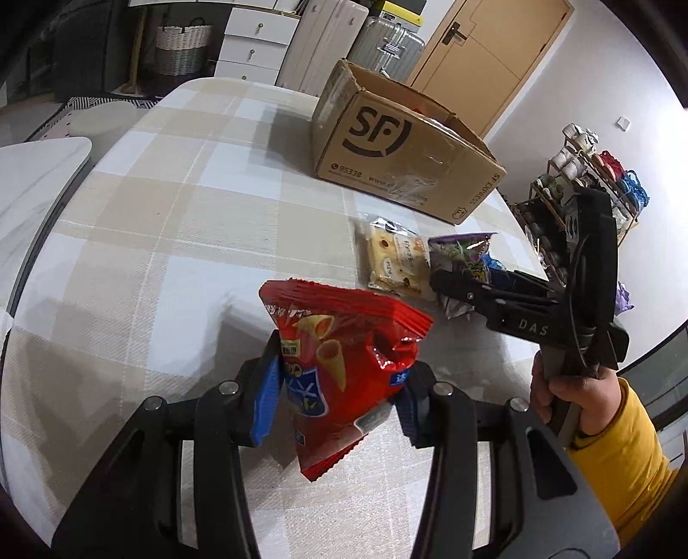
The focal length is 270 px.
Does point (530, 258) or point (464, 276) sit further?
point (530, 258)

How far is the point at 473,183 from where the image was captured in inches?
11.52

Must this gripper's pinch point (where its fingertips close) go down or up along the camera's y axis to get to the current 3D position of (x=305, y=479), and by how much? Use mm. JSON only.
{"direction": "down", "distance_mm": 92}

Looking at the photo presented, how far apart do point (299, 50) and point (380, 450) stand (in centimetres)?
174.9

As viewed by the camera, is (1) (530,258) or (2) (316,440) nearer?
(2) (316,440)

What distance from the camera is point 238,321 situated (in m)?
0.168

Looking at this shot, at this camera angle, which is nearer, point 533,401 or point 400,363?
point 400,363

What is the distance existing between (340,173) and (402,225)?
91 mm

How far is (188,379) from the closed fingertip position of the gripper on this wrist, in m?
0.095

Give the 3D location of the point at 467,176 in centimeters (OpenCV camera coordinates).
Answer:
(16.0, -11.6, 28.2)

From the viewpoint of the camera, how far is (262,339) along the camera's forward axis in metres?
0.168

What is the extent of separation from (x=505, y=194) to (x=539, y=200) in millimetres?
660

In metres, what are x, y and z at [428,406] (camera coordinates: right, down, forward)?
(0.027, 0.041, 0.069)

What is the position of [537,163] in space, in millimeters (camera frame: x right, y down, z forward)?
(2018, -1080, 1931)

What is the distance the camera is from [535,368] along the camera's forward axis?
162 mm

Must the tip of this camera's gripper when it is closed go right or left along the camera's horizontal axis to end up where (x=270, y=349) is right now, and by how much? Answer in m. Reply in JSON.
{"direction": "left", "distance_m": 0.025}

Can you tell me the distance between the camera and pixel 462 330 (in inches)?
9.49

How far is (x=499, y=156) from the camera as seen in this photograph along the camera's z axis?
2427 mm

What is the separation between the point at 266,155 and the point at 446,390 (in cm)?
30.0

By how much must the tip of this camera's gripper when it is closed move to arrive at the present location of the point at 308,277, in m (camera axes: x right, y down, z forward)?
(-0.023, -0.029, 0.081)

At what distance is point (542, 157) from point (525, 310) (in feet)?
9.343

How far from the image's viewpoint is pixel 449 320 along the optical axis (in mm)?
241

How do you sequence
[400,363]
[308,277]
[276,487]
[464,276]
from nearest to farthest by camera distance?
[400,363]
[276,487]
[464,276]
[308,277]

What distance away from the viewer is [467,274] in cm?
19.5

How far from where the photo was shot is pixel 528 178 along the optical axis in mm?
2048

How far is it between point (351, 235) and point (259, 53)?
63.83 inches

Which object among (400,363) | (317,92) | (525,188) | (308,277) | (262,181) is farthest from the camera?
(525,188)
